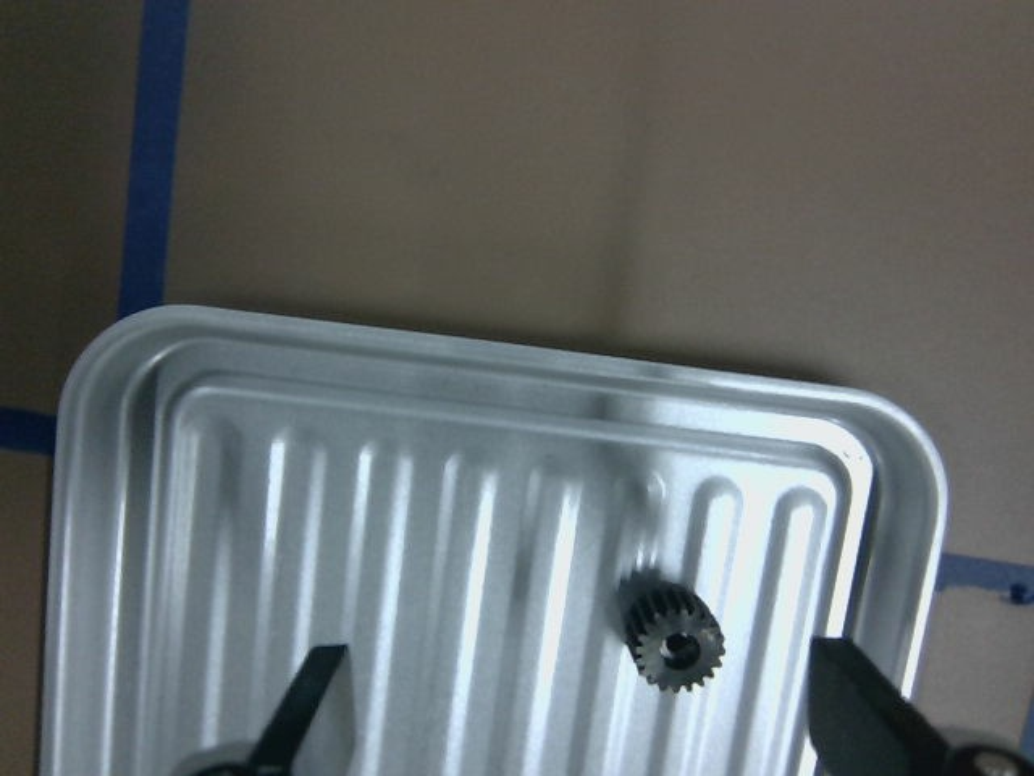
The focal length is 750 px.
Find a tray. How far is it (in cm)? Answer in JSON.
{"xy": [278, 485], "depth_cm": 18.0}
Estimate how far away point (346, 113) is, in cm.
17.1
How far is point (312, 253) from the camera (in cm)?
17.5
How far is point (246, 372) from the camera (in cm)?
17.5
